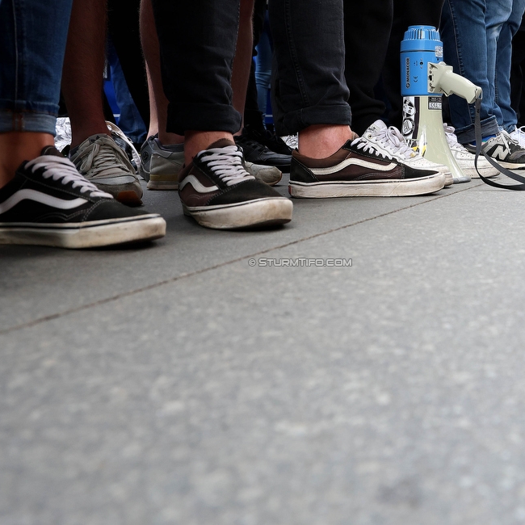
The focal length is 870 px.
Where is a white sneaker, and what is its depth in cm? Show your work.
Position in the image: (401, 149)
Endpoints: (367, 128), (451, 181)
Size in the image = sqrt((451 - 367)^2 + (181 - 128)^2) = 99 px
Actual size: about 20.8 cm
Distance from the camera = focal length * actual size / size in the image = 870 * 20.8 / 99 = 182.8 cm
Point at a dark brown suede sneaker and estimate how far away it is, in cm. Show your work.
Position in the image: (359, 173)
Endpoints: (290, 171), (445, 178)
Size in the image = sqrt((445 - 290)^2 + (178 - 171)^2) = 155 px
Actual size: about 29.3 cm
Distance from the camera = focal length * actual size / size in the image = 870 * 29.3 / 155 = 164.5 cm
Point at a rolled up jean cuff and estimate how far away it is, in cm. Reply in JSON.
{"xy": [16, 116], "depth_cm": 119.3}
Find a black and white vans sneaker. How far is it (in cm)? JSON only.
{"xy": [58, 209], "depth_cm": 114.3}
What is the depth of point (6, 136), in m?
1.199
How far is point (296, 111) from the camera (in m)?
1.625
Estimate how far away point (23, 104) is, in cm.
118.8
